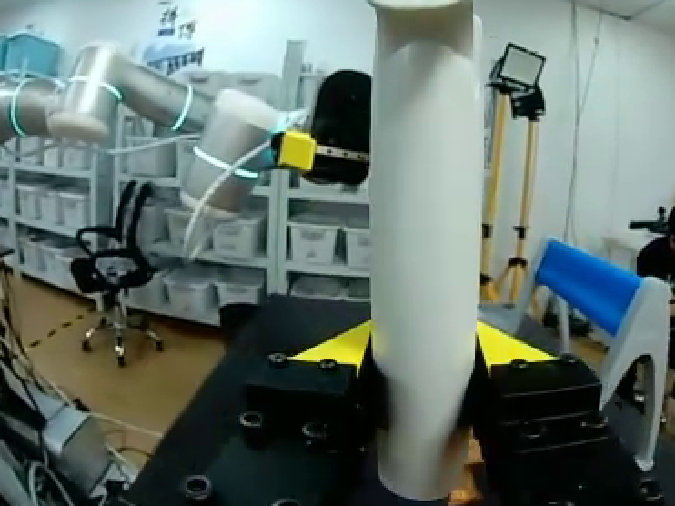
- Can you tell how far the surface at (x=228, y=297) is from the camera, in feet?
= 7.7
- Depth estimate for the surface at (x=630, y=303), please. (Unit: feet)
= 1.0
- How far away does the surface at (x=173, y=263) sit from the point where this was shot, in feet?
= 8.5
